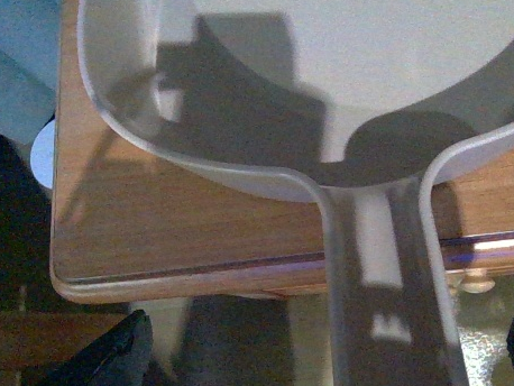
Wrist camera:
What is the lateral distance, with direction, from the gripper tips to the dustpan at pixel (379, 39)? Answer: 3.3 cm right, more or less.
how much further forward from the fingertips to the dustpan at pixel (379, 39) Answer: Approx. 14.3 cm.
